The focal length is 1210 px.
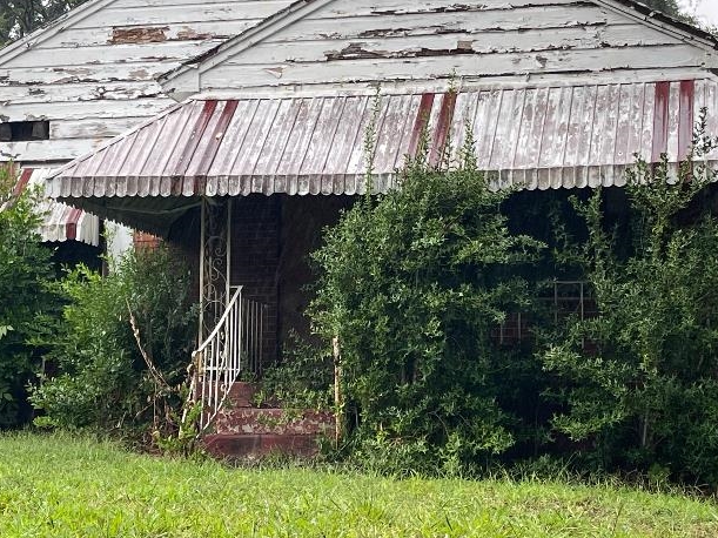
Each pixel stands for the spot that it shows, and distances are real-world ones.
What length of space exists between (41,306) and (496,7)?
20.3ft

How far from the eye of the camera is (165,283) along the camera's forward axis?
42.7ft

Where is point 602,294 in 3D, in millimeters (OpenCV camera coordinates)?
(2003, 207, 10024)

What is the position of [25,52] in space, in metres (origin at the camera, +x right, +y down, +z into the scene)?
(-4.81, -3.12, 17.26)

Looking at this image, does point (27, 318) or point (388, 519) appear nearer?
point (388, 519)

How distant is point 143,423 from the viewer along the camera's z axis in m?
12.7

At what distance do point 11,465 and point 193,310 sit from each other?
3.56 meters

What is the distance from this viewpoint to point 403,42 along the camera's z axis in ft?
42.7

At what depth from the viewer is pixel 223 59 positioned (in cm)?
1336

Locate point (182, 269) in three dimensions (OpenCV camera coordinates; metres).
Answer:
(-1.96, 0.01, 13.39)

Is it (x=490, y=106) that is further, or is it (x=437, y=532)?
(x=490, y=106)

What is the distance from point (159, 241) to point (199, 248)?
1.04 meters

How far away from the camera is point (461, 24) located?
1287cm

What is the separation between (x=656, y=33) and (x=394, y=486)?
19.9ft

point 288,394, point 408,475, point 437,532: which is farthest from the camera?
point 288,394

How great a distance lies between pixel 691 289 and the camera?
31.7ft

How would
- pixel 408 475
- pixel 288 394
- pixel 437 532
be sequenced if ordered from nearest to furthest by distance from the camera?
pixel 437 532
pixel 408 475
pixel 288 394

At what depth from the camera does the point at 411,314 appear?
1027 cm

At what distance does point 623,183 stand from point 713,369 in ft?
6.00

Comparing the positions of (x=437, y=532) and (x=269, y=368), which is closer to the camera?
(x=437, y=532)

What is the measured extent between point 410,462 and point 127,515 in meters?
4.11

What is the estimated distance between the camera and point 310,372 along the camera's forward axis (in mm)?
12039

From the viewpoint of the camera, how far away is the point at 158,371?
12373 millimetres
